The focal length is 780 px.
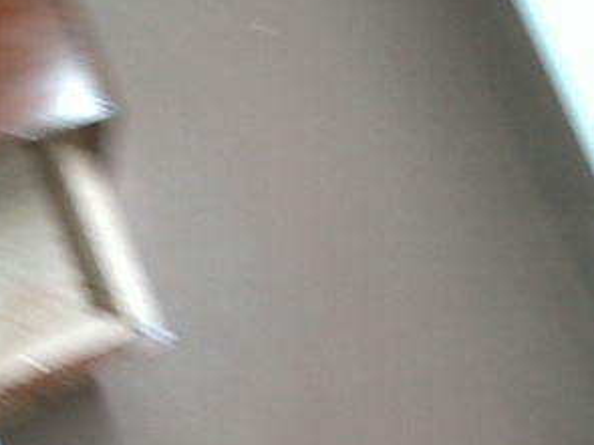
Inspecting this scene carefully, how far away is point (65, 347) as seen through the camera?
0.291 meters

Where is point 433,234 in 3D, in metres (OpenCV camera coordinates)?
(0.090, 0.009, 0.545)

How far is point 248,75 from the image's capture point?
0.539 m

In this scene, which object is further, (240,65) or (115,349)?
(240,65)

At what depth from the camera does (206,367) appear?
0.481m

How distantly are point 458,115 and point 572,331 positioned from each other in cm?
16.7

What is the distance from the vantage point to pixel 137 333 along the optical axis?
0.305 metres

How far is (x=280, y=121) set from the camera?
1.759 feet

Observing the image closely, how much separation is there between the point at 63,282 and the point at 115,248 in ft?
0.178

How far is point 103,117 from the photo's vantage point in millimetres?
298

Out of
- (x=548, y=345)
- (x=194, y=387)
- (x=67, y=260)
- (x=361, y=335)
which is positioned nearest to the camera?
(x=67, y=260)

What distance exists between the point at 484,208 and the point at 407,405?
0.147 metres

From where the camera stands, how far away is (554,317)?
0.554 m

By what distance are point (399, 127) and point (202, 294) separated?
182 mm

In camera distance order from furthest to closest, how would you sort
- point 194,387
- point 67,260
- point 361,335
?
point 361,335, point 194,387, point 67,260

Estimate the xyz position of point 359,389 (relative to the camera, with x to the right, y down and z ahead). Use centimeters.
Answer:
(3.9, 10.8, 50.4)

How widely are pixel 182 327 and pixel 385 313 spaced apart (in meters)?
0.135

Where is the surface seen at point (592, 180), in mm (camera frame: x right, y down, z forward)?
(205, -28, 588)

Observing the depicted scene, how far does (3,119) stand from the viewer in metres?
0.283

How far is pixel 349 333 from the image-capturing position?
1.680 ft

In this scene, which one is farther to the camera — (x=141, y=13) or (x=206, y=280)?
(x=141, y=13)

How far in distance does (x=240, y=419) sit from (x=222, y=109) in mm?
204

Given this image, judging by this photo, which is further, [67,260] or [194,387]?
[194,387]
